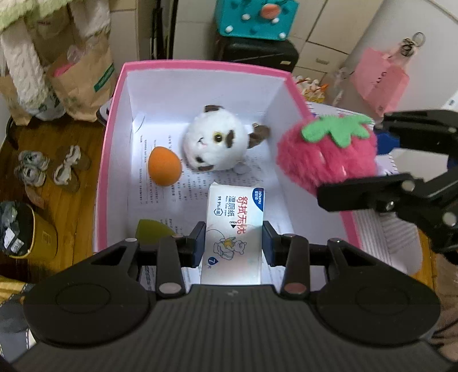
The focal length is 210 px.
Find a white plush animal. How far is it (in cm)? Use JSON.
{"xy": [214, 143], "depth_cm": 22.4}
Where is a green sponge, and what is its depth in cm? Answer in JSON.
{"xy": [151, 230], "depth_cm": 19.5}
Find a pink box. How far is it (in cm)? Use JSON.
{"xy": [111, 120], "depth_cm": 15.7}
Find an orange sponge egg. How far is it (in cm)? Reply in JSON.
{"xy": [164, 166], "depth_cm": 23.2}
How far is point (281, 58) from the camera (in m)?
0.789
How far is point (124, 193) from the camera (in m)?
0.204
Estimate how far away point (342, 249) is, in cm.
8.8
